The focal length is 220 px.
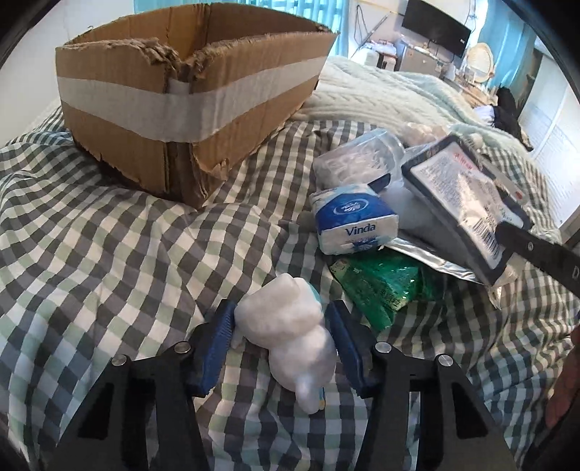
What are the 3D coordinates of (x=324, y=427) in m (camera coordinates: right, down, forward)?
(0.021, 0.107, 0.090)

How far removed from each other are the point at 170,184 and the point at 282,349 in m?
0.124

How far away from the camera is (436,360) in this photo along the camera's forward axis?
2.39 inches

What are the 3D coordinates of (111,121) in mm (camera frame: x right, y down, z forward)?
(-117, -79, 99)

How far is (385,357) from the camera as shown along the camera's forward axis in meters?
0.066

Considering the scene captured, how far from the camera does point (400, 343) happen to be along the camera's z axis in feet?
0.465

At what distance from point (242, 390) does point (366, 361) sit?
0.068 metres

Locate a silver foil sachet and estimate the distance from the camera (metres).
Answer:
(428, 259), 0.134 metres

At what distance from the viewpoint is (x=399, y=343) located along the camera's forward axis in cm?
14.1

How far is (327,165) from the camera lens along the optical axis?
220mm

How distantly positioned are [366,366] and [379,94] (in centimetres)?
55.4

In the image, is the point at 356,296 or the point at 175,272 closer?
the point at 175,272

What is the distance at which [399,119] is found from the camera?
0.955ft

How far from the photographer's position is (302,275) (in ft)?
0.503

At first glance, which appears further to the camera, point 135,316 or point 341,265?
point 341,265

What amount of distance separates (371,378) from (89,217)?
16.6 cm

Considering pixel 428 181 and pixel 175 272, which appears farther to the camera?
pixel 428 181

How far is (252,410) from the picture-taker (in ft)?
0.285

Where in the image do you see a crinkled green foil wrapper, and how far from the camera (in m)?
(377, 286), 0.135 m
